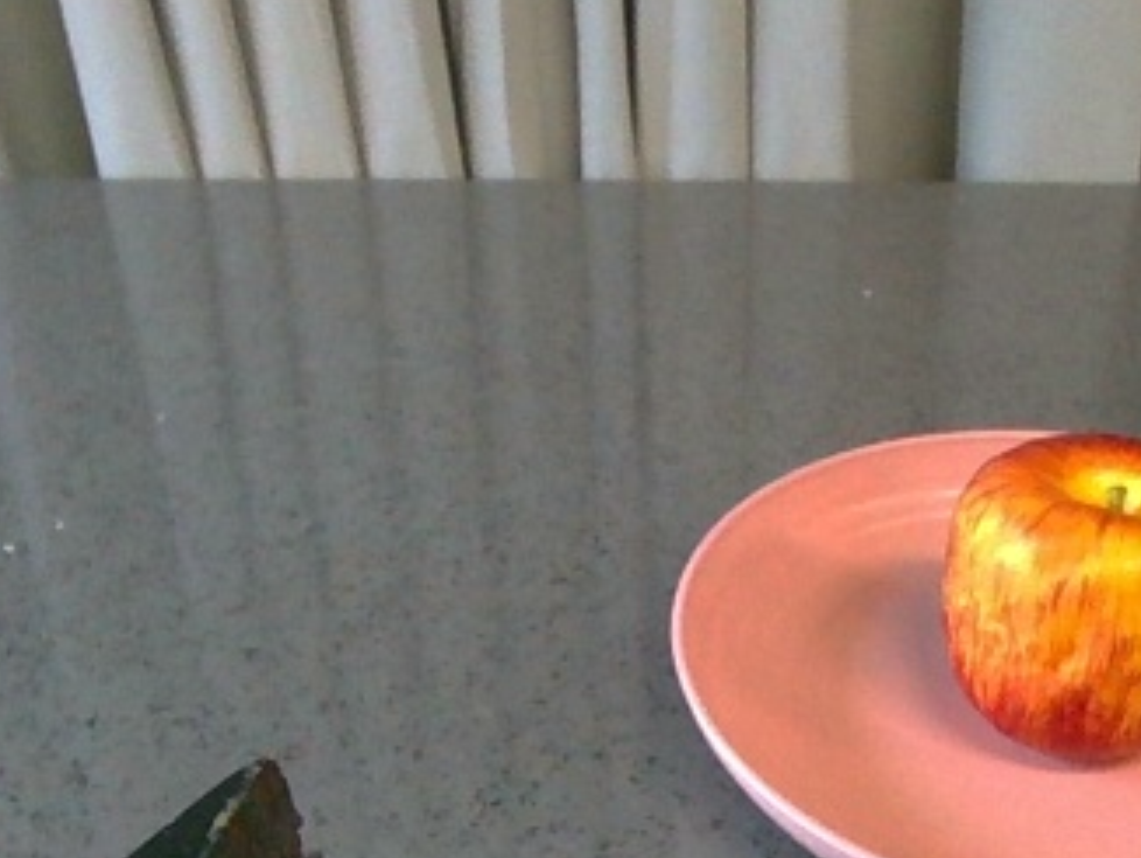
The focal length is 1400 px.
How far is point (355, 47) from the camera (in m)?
0.691
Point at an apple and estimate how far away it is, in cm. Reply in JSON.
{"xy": [1097, 551], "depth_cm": 29.1}
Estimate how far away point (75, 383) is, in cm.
51.4
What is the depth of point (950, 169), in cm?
75.3
